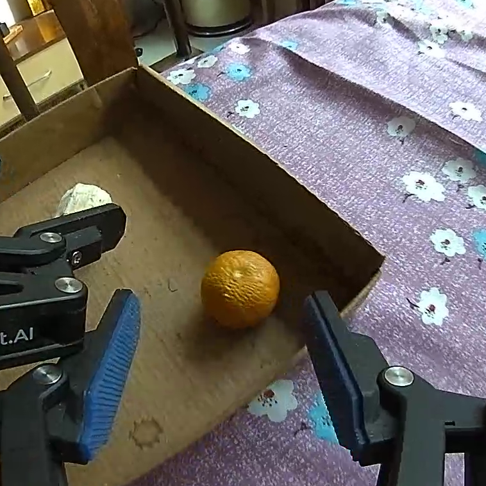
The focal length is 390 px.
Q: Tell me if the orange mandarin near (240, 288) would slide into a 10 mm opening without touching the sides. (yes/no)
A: No
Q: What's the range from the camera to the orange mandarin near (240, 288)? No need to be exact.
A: I'd say 16 cm.
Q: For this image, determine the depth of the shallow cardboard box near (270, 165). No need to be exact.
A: It's about 19 cm away.
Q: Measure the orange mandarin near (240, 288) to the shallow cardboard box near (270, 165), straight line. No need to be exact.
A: Somewhere around 6 cm.
